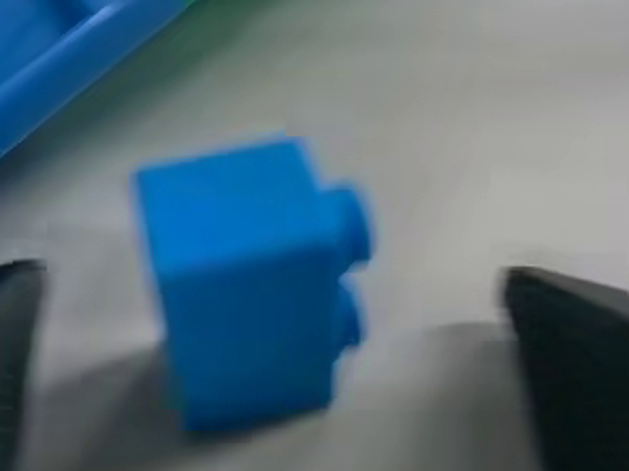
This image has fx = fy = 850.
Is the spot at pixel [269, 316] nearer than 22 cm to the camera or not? yes
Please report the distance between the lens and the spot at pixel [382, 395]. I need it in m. ~0.110 m
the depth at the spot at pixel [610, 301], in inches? ~3.6 in
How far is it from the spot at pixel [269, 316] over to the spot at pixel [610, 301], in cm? ~3.6 cm
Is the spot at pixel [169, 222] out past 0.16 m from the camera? no
